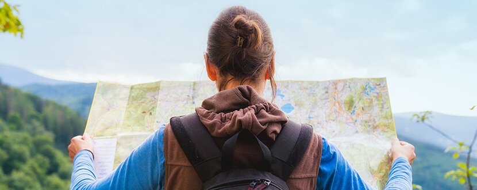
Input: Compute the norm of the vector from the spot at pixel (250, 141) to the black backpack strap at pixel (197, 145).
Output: about 12.7 cm
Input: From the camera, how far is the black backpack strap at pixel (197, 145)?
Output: about 79.3 cm
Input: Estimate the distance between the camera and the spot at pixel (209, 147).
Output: about 78.7 cm
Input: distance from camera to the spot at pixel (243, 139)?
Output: about 79.0 cm
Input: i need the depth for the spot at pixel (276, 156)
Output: about 78.6 cm
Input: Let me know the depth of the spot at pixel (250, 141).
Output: about 79.2 cm
